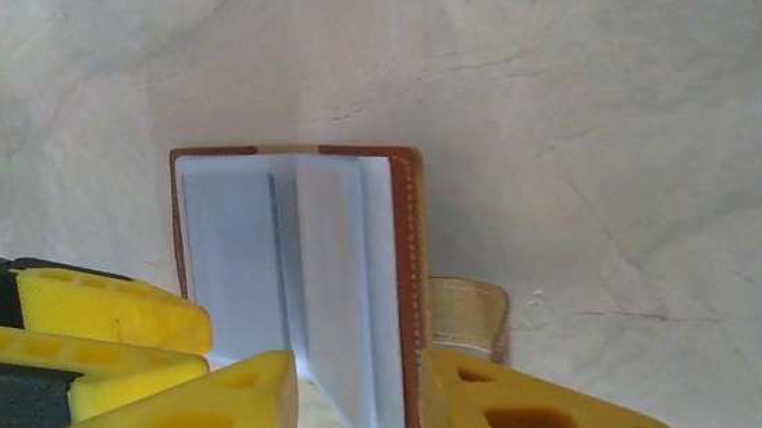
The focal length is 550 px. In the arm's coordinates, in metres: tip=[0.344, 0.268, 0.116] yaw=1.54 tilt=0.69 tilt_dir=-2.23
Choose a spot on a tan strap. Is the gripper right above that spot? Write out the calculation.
Tan strap: pixel (467, 307)
Spot straight below the gripper: (530, 260)
Gap right in the image ≈ -0.021 m
Gap up in the image ≈ -0.019 m
Image right, in the arm's axes = (cos(yaw), sin(yaw)) = (cos(1.54), sin(1.54)) = (0.031, 1.000)
Image up, in the arm's axes = (-sin(yaw), cos(yaw)) = (-1.000, 0.031)
Move = gap right × image right + gap up × image up = -0.021 × (0.031, 1.000) + (-0.019) × (-1.000, 0.031) = (0.018, -0.022) m
Goal = tip + move = (0.344, 0.268) + (0.018, -0.022) = (0.362, 0.246) m
Distance to move = √(0.018² + (-0.022)²) = 0.028 m
Lined up (within 0.02 m)? 0.028 ≥ 0.02, so no
